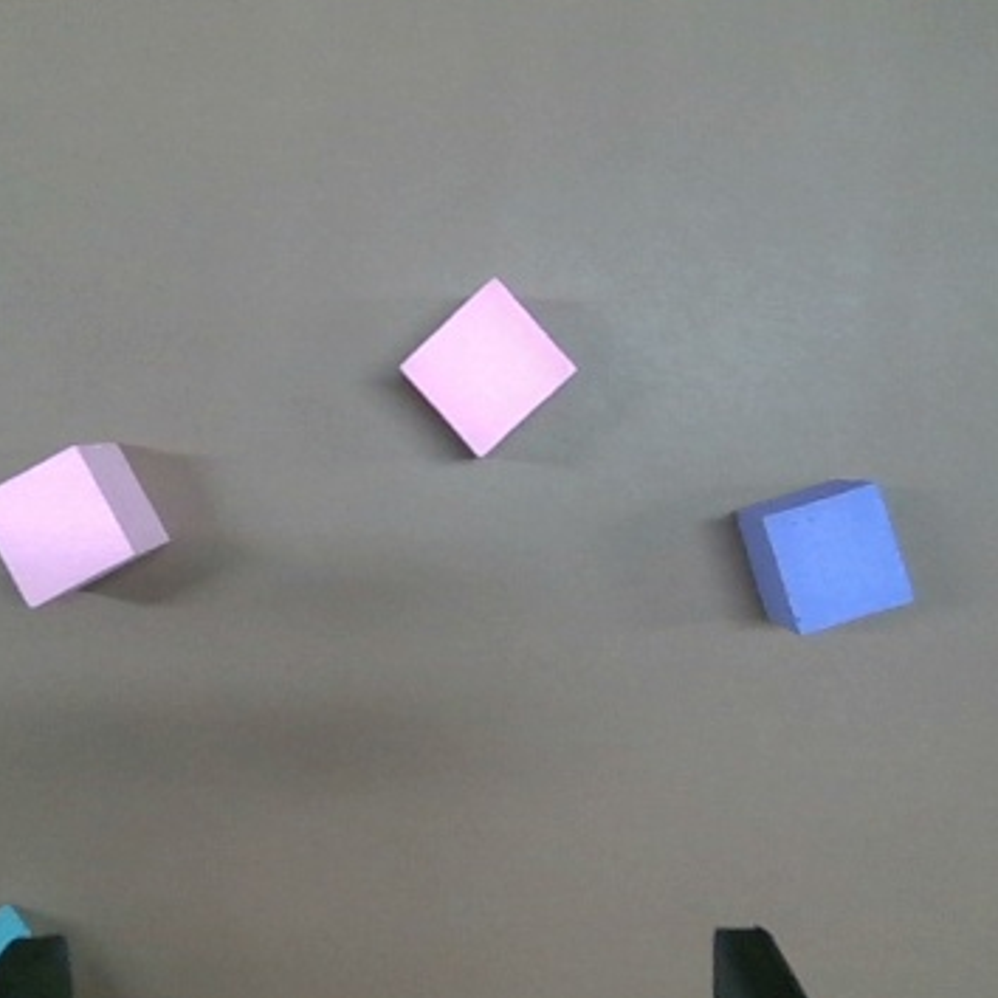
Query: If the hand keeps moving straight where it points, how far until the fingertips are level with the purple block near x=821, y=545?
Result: Roughly 359 mm
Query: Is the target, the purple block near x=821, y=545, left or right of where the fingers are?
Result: Right
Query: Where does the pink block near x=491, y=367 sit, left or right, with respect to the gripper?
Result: Right
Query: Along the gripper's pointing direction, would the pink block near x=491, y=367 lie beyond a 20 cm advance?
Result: Yes
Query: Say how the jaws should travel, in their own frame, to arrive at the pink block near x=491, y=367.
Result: Right 25 mm, up 103 mm and forward 366 mm
